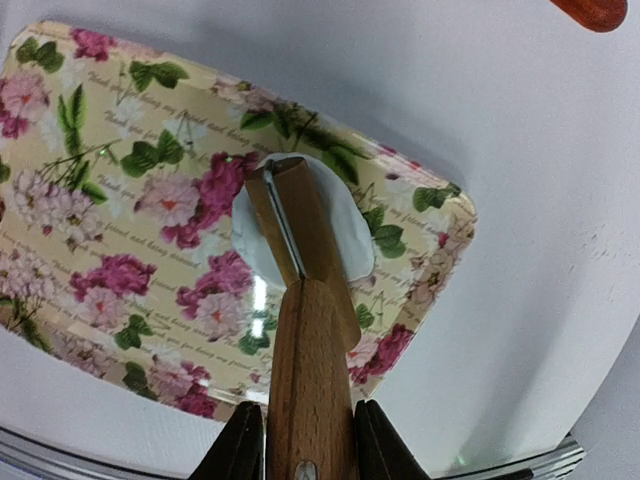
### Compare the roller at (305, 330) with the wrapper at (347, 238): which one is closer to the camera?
The roller is nearer.

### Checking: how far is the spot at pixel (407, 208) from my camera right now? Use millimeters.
I'd estimate 193 millimeters.

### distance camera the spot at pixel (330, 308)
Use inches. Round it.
5 inches from the camera.

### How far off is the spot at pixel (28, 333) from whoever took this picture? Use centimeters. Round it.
Depth: 19 centimeters.

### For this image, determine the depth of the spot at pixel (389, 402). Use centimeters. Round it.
It's 25 centimeters away.

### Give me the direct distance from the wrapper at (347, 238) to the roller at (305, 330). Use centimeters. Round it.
Just about 7 centimeters.

